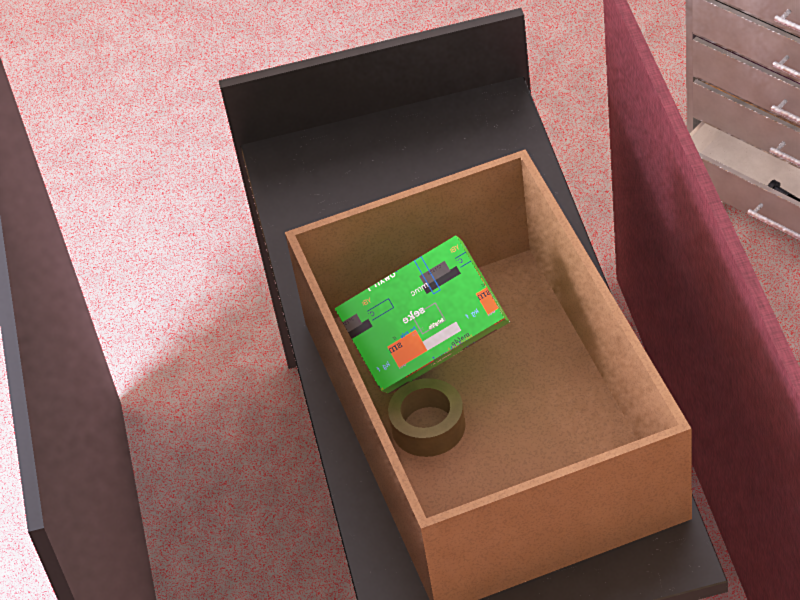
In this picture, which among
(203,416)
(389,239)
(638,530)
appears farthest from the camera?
(203,416)

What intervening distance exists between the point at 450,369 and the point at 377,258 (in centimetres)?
21.1

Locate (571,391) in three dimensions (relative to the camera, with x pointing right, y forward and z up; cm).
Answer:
(26.5, 318.0, -14.1)

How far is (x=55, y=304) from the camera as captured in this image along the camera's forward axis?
327.1 cm

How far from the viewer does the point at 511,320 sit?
10.780 feet

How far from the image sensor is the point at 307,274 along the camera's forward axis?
310.5cm

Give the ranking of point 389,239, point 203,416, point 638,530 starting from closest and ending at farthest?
point 638,530 < point 389,239 < point 203,416

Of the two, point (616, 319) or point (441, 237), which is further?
point (441, 237)

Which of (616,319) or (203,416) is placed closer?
(616,319)

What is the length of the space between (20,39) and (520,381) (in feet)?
6.84

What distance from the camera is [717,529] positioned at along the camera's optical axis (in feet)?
12.25

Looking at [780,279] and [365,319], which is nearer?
[365,319]

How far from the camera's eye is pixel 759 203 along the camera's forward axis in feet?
13.61

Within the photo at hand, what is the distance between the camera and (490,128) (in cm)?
357.6

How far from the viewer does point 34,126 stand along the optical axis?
15.193 feet

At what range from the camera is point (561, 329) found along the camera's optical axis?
3.26 meters

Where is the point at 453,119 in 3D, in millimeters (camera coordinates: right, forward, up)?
(93, 3601, 315)

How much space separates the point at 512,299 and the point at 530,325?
63mm

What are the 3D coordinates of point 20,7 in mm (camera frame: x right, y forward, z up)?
(-903, 4905, 696)

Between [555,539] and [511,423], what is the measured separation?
283mm

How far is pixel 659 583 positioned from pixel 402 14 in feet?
6.95

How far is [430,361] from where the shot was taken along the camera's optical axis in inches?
121.84

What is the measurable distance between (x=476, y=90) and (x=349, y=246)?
55.1 centimetres
